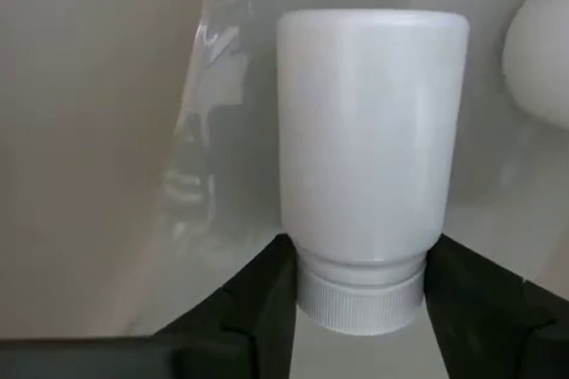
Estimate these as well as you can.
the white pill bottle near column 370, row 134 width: 4 cm
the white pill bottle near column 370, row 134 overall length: 7 cm
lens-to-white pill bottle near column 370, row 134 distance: 8 cm
